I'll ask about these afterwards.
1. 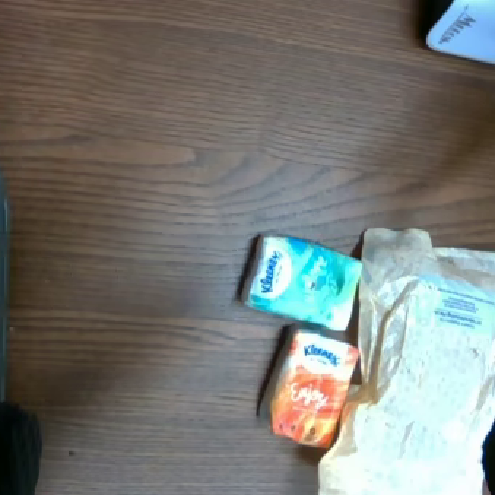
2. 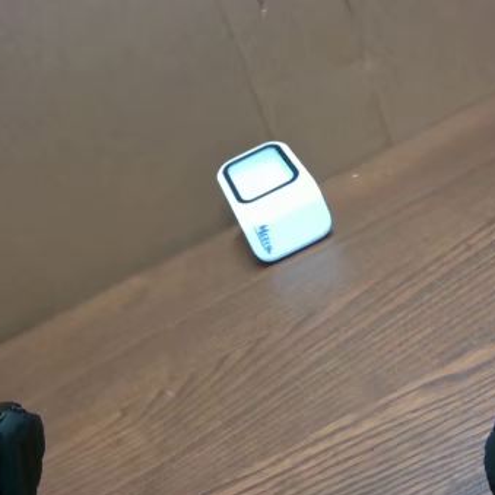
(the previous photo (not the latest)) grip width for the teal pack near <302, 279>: 8 centimeters
